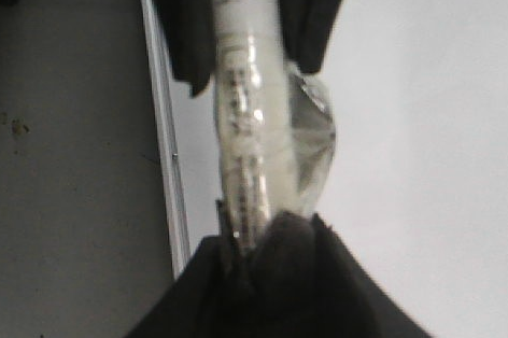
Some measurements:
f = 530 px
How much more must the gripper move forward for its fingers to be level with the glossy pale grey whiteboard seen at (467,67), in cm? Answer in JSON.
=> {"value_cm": 20.2}
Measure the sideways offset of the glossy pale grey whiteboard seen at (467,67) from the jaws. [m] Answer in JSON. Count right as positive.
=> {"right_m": 0.113}
